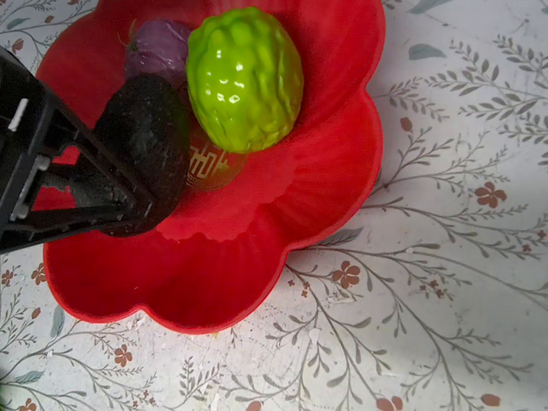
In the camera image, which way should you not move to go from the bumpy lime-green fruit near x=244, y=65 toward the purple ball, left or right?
Right
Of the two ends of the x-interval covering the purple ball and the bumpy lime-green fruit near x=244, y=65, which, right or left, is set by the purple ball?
Left
